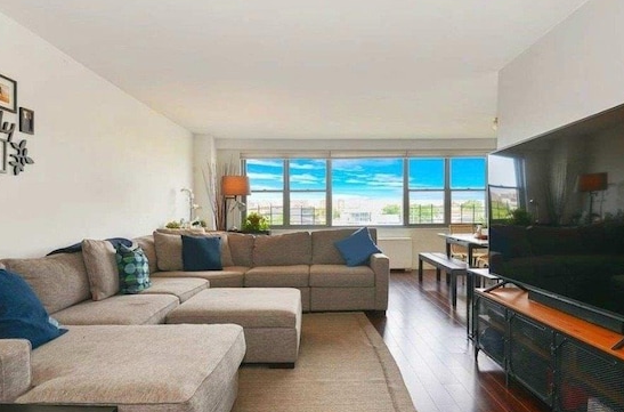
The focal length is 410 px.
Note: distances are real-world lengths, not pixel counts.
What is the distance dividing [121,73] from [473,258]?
5.07 metres

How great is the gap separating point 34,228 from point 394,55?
3029mm

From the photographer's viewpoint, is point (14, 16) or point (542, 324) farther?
point (14, 16)

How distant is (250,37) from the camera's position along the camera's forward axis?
9.94 feet

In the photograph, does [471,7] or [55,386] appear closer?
[55,386]

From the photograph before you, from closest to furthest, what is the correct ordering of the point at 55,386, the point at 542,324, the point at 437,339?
the point at 55,386 → the point at 542,324 → the point at 437,339

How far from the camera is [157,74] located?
12.9 ft

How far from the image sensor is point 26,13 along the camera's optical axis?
277 centimetres

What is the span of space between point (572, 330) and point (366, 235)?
121 inches

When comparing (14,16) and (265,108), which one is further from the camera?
(265,108)

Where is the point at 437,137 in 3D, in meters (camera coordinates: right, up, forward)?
(2.24, 1.22, 7.25)

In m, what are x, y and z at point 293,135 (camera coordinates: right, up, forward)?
(-0.30, 1.20, 7.05)

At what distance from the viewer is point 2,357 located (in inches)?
61.0

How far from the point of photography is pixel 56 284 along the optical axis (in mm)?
2811

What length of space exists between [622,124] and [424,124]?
14.6 ft

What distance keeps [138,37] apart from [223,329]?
2201 mm

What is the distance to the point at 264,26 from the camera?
112 inches

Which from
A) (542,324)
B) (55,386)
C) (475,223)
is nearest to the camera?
(55,386)

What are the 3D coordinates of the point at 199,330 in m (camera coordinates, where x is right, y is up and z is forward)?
(-0.61, -0.68, 2.26)

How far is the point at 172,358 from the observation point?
1814 mm

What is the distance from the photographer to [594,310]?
6.39 feet

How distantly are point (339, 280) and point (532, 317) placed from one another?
2.38m

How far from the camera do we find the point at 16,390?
158 cm
